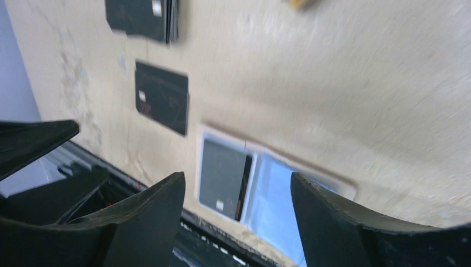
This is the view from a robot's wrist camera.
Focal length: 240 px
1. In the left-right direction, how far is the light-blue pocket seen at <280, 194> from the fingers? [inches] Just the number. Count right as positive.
1.5
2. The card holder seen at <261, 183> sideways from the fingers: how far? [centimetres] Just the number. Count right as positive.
2.3
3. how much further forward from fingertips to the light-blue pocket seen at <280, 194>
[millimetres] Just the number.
31
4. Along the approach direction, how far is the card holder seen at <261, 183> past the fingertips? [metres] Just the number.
0.045
